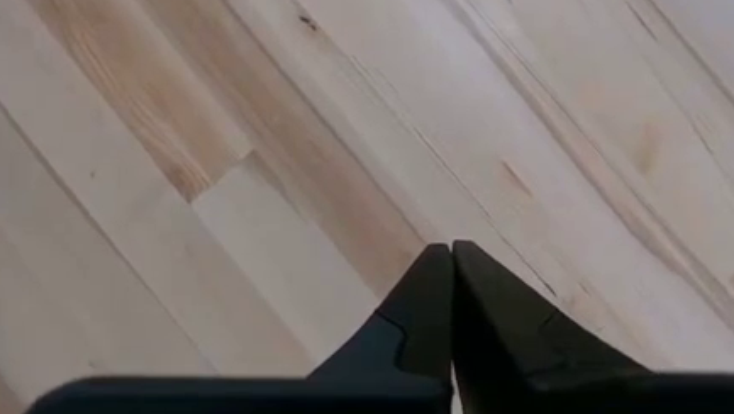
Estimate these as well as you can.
viewer distance to the spot at pixel <714, 150>: 23.9 cm
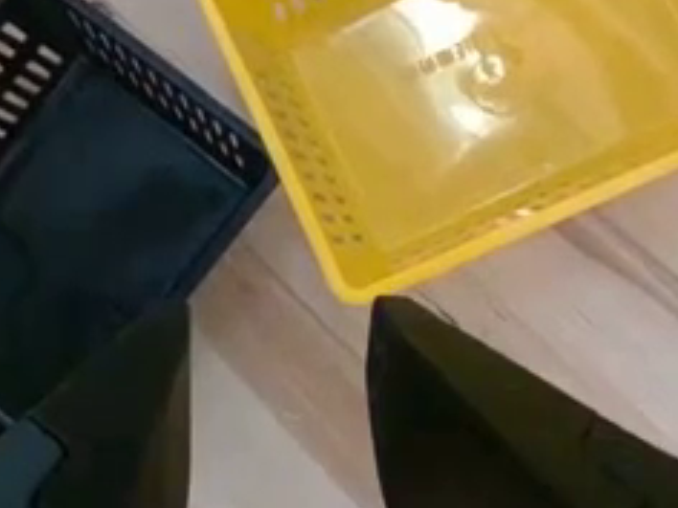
viewer distance to the spot at pixel <475, 1>: 32.8 cm
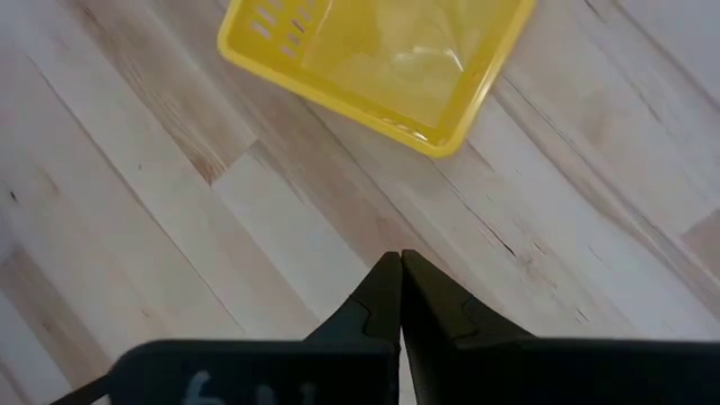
viewer distance to the spot at pixel <241, 186>: 22.1 cm
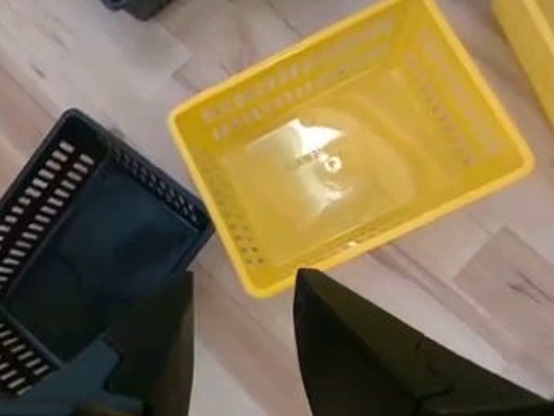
viewer distance to the spot at pixel <168, 385>: 6.8 cm
